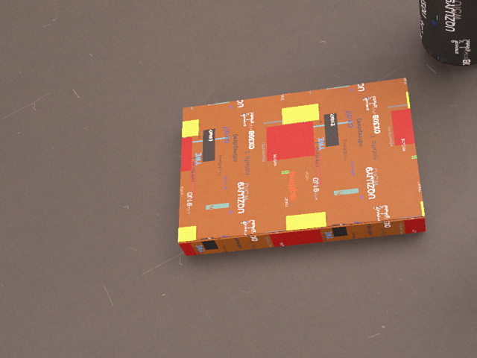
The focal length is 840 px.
What's the camera depth reading for the book?
Answer:
The book sits about 62.4cm away.
What size is the book along its longest edge?
Answer:
It comes to about 17.8cm.
